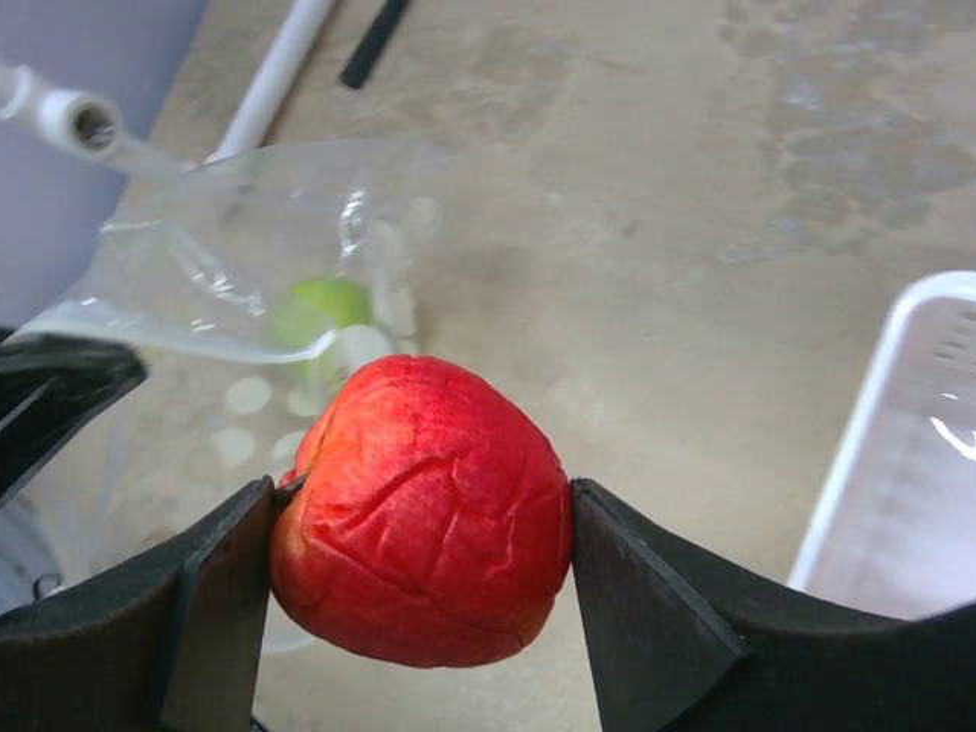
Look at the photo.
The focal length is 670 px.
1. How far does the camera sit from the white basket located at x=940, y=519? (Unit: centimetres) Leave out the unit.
28.0
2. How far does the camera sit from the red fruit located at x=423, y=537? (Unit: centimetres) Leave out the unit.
11.4
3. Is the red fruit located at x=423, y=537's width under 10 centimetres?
Yes
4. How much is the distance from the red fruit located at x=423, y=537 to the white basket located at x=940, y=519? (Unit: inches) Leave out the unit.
10.9
